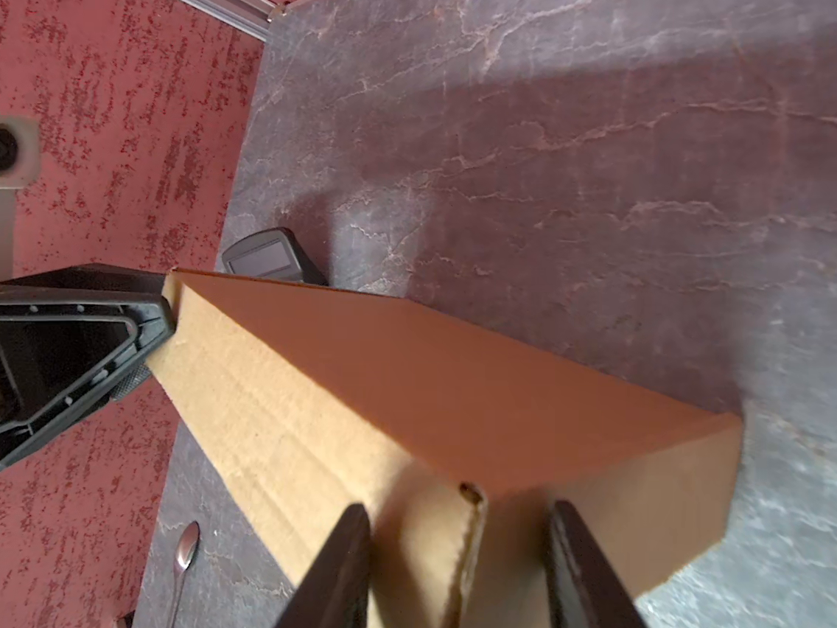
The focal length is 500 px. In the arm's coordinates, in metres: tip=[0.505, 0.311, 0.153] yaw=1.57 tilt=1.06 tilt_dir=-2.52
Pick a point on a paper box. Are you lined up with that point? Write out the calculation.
Paper box: pixel (340, 396)
Going straight down, the gripper lands at: (446, 533)
Gap right in the image ≈ -0.025 m
Gap up in the image ≈ 0.024 m
Image right, in the arm's axes = (cos(yaw), sin(yaw)) = (cos(1.57), sin(1.57)) = (0.001, 1.000)
Image up, in the arm's axes = (-sin(yaw), cos(yaw)) = (-1.000, 0.001)
Move = gap right × image right + gap up × image up = -0.025 × (0.001, 1.000) + 0.024 × (-1.000, 0.001) = (-0.024, -0.025) m
Target = tip + move = (0.505, 0.311) + (-0.024, -0.025) = (0.481, 0.286) m
Length of the move = √((-0.024)² + (-0.025)²) = 0.035 m
Lined up (within 0.02 m)? 0.035 ≥ 0.02, so no
